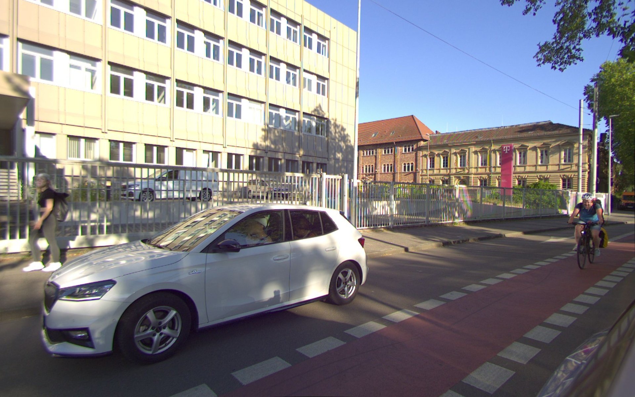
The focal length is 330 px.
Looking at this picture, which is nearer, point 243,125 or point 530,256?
point 530,256

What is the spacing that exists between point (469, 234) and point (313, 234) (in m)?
10.1

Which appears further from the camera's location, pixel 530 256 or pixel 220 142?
pixel 220 142

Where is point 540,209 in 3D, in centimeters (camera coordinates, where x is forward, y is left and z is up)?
(2196, -1521, -95)

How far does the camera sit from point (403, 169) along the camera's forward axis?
6388 cm

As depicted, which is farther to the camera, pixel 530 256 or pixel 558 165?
pixel 558 165

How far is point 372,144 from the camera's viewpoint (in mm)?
68804

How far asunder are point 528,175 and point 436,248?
160 ft

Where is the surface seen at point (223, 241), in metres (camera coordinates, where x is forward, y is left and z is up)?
(5.12, 1.40, -0.70)

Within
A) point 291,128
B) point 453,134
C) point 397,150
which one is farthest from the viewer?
point 397,150

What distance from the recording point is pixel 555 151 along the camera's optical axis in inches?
1846

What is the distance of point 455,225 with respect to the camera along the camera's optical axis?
50.6ft

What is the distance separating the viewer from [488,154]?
5330cm

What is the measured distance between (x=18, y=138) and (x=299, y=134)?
2347 centimetres

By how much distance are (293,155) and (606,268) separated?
3025cm

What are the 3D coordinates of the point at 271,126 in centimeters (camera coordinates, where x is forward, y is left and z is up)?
(3345, 422, 665)

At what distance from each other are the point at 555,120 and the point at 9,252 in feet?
204

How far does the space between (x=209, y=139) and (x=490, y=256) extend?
81.6 ft

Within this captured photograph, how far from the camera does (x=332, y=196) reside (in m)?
11.8

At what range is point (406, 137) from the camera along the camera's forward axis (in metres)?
62.9

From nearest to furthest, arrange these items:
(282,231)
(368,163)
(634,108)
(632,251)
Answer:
(282,231) < (632,251) < (634,108) < (368,163)

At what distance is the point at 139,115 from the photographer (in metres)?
24.6

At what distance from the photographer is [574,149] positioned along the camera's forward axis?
45890mm
